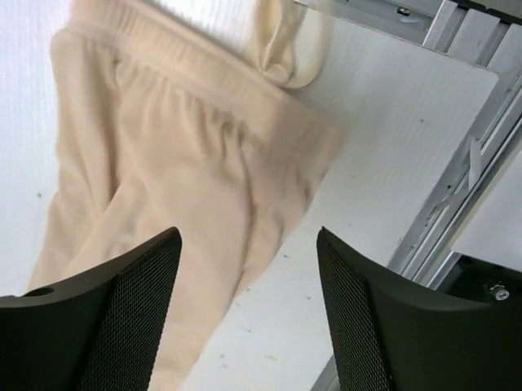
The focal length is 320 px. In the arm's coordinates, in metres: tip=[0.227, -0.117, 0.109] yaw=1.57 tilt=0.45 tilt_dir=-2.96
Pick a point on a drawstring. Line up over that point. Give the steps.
Drawstring: pixel (276, 20)
Spot straight below the gripper: (264, 166)
Offset right in the image ≈ 0.006 m
Offset up in the image ≈ 0.096 m
Image right, in the arm's axes = (cos(yaw), sin(yaw)) = (cos(1.57), sin(1.57)) = (0.001, 1.000)
Image up, in the arm's axes = (-sin(yaw), cos(yaw)) = (-1.000, 0.001)
Move = offset right * image right + offset up * image up = 0.006 * (0.001, 1.000) + 0.096 * (-1.000, 0.001) = (-0.096, 0.006) m
Goal = tip + move = (0.227, -0.117) + (-0.096, 0.006) = (0.131, -0.111) m
Length of the move = sqrt((-0.096)^2 + 0.006^2) = 0.096 m
Already lined up (within 0.02 m)? 0.096 >= 0.02, so no
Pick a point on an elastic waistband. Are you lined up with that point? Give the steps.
Elastic waistband: pixel (131, 26)
Spot straight below the gripper: (264, 166)
Offset right in the image ≈ -0.087 m
Offset up in the image ≈ 0.093 m
Image right, in the arm's axes = (cos(yaw), sin(yaw)) = (cos(1.57), sin(1.57)) = (0.001, 1.000)
Image up, in the arm's axes = (-sin(yaw), cos(yaw)) = (-1.000, 0.001)
Move = offset right * image right + offset up * image up = -0.087 * (0.001, 1.000) + 0.093 * (-1.000, 0.001) = (-0.093, -0.087) m
Goal = tip + move = (0.227, -0.117) + (-0.093, -0.087) = (0.134, -0.204) m
Length of the move = sqrt((-0.093)^2 + (-0.087)^2) = 0.127 m
Lined up (within 0.02 m)? 0.127 >= 0.02, so no
